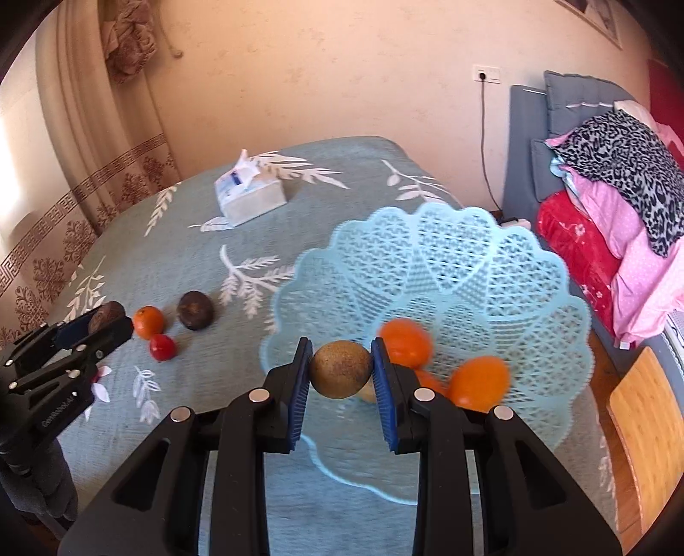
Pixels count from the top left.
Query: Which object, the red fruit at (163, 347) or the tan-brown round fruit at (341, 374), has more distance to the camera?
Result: the red fruit
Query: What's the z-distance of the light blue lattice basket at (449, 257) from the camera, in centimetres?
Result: The depth is 21.5 cm.
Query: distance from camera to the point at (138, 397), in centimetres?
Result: 18.6 cm from the camera.
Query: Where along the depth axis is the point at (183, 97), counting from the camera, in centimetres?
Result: It's about 77.3 cm away.
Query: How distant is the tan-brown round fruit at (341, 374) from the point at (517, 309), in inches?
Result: They're about 6.1 in apart.
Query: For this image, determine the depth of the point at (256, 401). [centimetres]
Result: The depth is 7.5 cm.
